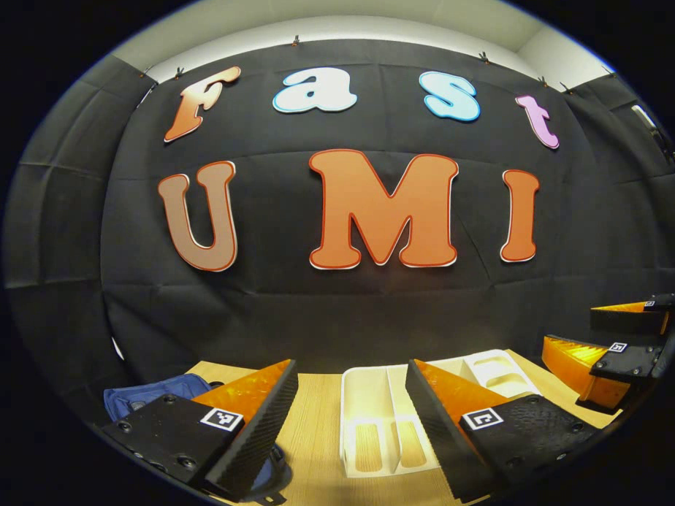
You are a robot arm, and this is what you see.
Query: As seen in the photo, which lies farther from the camera: pixel x=392, y=353 or pixel x=513, y=377?
Result: Pixel x=392, y=353, by depth.
Query: depth of pixel x=455, y=364
Report lengths in centimeters.
Result: I'd say 38.8 cm.
Query: Farther one, pixel x=376, y=148 or pixel x=383, y=341?
Result: It would be pixel x=383, y=341.
Query: please estimate depth for pixel x=338, y=173
Report lengths in centimeters.
Result: The camera is 49.7 cm from pixel x=338, y=173.
Query: Guess how far pixel x=236, y=112 is from the lens. Report lengths in centimeters.
Result: Pixel x=236, y=112 sits about 48.4 cm away.
